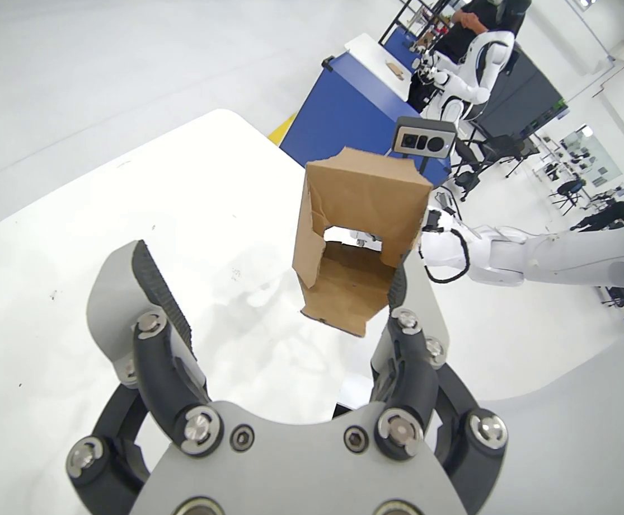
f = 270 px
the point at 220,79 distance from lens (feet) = 6
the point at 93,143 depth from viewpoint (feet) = 4
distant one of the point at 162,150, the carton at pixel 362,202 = point at 162,150
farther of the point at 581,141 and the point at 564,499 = point at 581,141
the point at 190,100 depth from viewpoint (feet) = 5
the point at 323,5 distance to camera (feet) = 14
